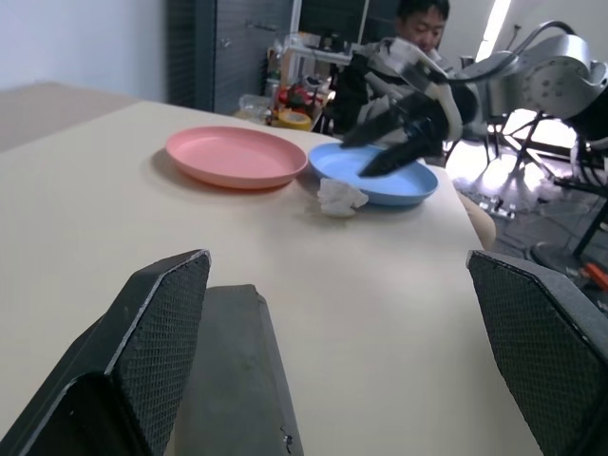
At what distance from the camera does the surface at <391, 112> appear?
Relative to the camera, the surface at <391, 112> sits at a depth of 397 mm.
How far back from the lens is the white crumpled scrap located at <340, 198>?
In this image, the depth of the white crumpled scrap located at <340, 198> is roughly 448 mm.
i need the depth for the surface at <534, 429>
Relative to the camera, the surface at <534, 429> sits at a depth of 73 mm.
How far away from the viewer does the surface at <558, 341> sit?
The depth of the surface at <558, 341> is 66 mm.
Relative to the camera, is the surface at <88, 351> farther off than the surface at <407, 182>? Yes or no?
No.
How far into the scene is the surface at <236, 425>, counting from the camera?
The camera is separated from the surface at <236, 425> by 181 mm.
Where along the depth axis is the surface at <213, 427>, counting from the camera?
Along the camera's viewing axis, the surface at <213, 427> is 181 mm out.
